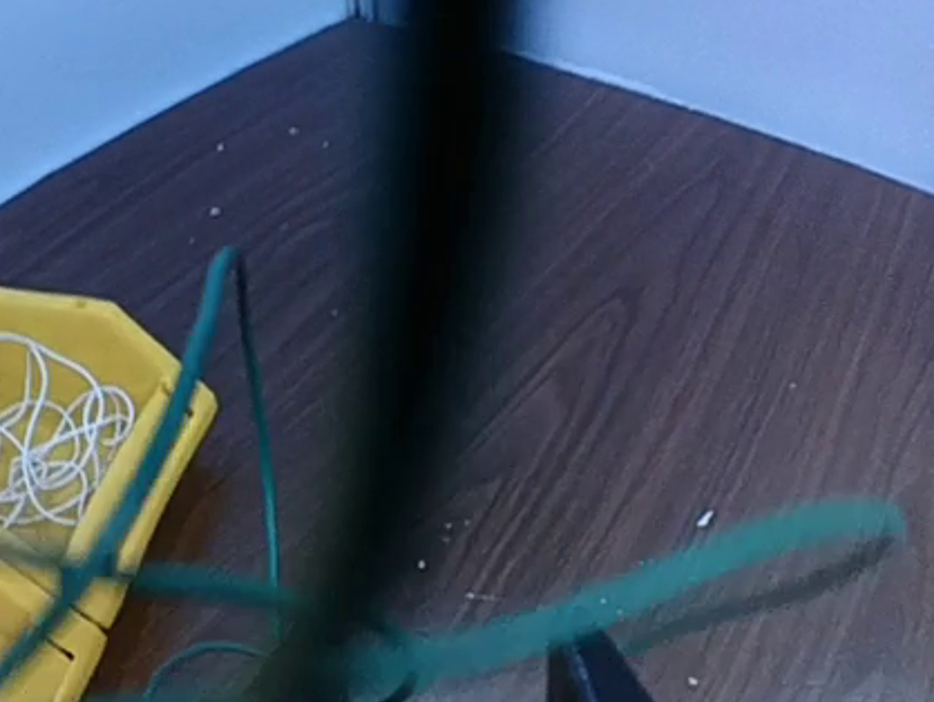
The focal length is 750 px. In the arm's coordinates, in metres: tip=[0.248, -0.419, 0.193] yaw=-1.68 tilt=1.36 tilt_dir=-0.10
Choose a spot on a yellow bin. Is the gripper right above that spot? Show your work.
Yellow bin: pixel (90, 329)
Where the gripper would land: below the picture
Offset right in the picture ≈ -0.156 m
Offset up in the picture ≈ 0.176 m
Picture right, in the arm's axes = (cos(yaw), sin(yaw)) = (cos(-1.68), sin(-1.68)) = (-0.109, -0.994)
Picture up, in the arm's axes = (-sin(yaw), cos(yaw)) = (0.994, -0.109)
Move = offset right × picture right + offset up × picture up = -0.156 × (-0.109, -0.994) + 0.176 × (0.994, -0.109) = (0.192, 0.136) m
Goal = tip + move = (0.248, -0.419) + (0.192, 0.136) = (0.440, -0.283) m
Length of the move = √(0.192² + 0.136²) = 0.235 m
Lined up (within 0.02 m)? 0.235 ≥ 0.02, so no
